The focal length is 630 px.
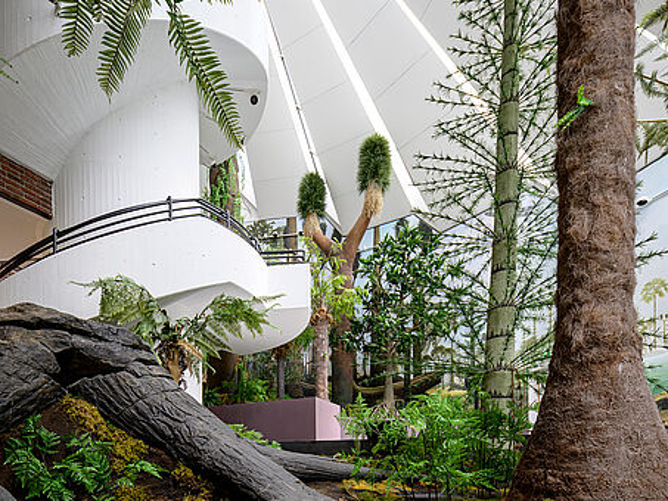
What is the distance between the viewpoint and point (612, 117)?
2.65 m

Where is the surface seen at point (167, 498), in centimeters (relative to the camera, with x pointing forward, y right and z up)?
(328, -88, -131)

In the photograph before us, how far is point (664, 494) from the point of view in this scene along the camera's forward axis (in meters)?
2.33

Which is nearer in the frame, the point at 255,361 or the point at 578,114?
the point at 578,114

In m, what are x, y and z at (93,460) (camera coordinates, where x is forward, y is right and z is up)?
(3.15, -1.23, -1.07)

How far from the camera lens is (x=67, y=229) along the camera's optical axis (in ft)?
27.3

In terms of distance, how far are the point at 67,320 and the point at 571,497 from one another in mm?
2552

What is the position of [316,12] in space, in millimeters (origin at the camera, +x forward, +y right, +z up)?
(16317, -468, 6151)

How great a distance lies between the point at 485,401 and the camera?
13.2 feet

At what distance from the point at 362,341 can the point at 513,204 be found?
43.3ft

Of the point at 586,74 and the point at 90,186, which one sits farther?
the point at 90,186

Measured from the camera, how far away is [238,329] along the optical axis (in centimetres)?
753

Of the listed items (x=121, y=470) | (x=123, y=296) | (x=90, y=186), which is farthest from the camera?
(x=90, y=186)

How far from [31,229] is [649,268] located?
13651 millimetres

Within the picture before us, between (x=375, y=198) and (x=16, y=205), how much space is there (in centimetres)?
815

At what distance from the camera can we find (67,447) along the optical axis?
3162 mm

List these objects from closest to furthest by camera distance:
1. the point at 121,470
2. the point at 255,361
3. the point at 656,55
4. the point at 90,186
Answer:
the point at 121,470, the point at 90,186, the point at 656,55, the point at 255,361

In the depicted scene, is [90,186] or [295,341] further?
[295,341]

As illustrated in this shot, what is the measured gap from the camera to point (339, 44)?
17.3 meters

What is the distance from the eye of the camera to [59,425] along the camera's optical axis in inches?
128

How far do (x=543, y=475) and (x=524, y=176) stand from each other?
2645 mm

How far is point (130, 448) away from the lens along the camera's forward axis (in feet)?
11.0

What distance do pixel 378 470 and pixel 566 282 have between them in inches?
84.3
